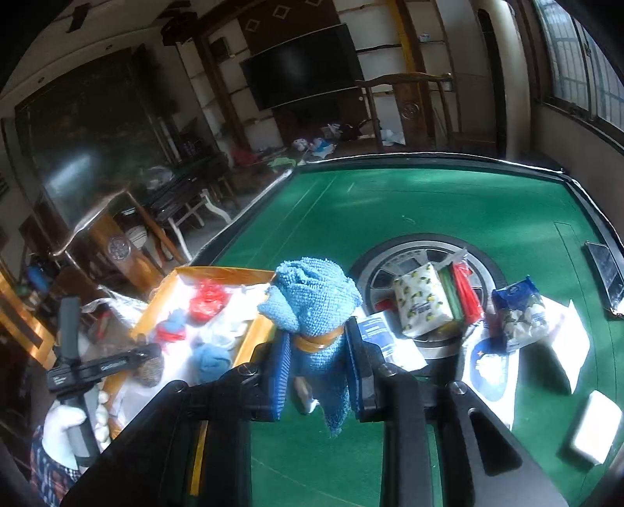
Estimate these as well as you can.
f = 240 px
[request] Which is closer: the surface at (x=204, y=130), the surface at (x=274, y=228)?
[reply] the surface at (x=274, y=228)
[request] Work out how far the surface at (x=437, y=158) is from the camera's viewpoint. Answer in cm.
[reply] 52.1 cm
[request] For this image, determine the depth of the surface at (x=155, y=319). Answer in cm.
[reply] 34.5 cm
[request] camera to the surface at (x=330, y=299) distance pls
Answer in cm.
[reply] 9.9 cm
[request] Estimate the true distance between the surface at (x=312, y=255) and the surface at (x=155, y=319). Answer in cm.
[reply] 29.8 cm
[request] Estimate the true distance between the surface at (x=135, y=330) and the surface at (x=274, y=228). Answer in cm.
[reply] 33.2 cm
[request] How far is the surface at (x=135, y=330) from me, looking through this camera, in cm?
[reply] 30.4 cm
